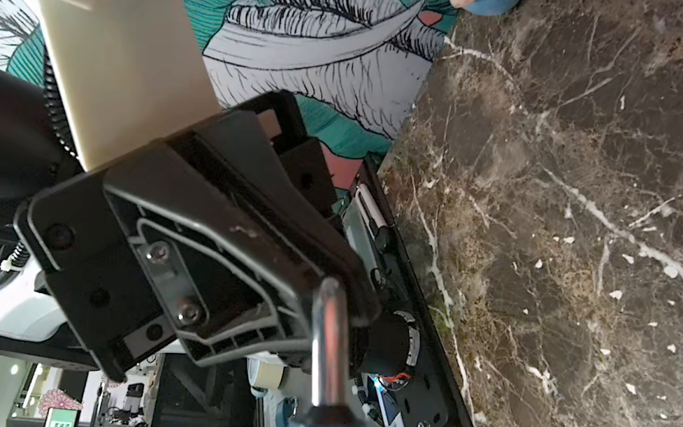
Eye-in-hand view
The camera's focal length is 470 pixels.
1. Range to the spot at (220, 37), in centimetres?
about 59.9 centimetres
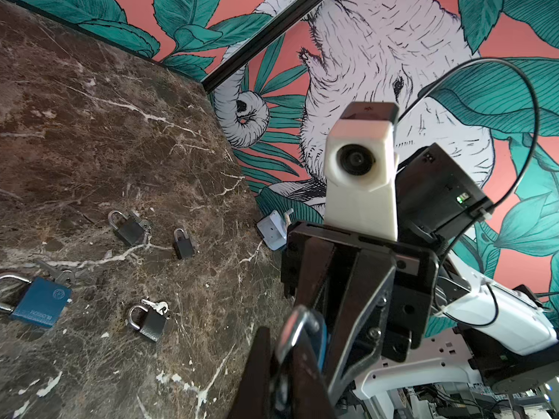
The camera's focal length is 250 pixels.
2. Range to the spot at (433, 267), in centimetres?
about 15.6 centimetres
